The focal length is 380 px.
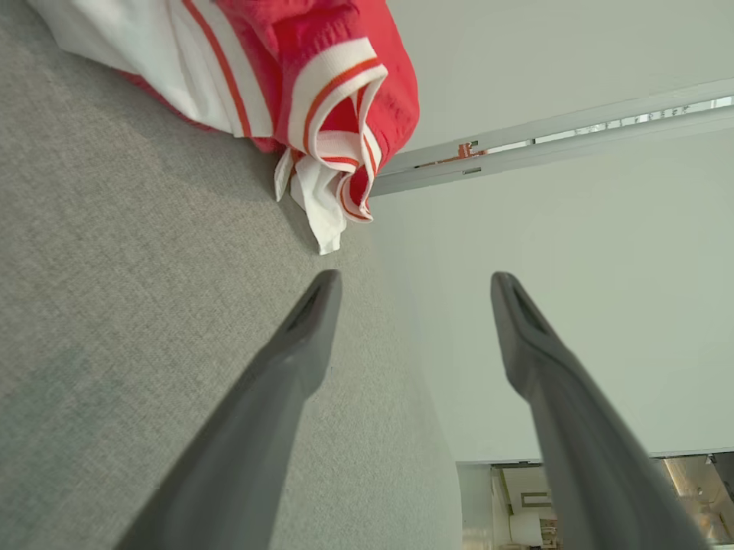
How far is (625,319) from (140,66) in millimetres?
954

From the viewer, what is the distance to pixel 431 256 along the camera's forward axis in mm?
812

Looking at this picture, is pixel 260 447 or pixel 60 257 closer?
pixel 260 447

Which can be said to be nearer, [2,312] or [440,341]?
[2,312]

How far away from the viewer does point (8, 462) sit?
118mm

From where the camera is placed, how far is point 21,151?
12.8 centimetres

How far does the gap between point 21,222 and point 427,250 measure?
2.378 feet

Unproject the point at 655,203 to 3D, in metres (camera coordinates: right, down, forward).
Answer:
(0.544, -0.135, 0.638)

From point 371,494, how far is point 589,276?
0.662 m

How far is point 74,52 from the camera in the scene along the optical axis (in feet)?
0.472

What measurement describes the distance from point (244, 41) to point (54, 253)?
10.3 cm

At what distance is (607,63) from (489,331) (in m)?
0.600

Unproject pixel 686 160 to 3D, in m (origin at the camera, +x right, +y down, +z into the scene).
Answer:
(0.564, -0.202, 0.585)

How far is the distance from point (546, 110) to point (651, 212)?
0.963ft

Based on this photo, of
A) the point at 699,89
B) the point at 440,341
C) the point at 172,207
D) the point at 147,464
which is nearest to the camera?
the point at 147,464

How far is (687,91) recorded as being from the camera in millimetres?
524

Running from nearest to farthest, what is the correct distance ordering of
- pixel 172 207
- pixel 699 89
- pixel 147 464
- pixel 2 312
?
pixel 2 312, pixel 147 464, pixel 172 207, pixel 699 89

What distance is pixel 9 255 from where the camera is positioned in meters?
0.123

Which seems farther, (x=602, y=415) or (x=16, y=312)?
(x=16, y=312)

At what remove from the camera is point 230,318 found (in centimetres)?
20.5

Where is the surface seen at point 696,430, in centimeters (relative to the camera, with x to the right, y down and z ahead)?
(91.7, 43.9, 93.6)

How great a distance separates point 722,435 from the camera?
3.037ft

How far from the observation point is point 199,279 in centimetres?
19.0
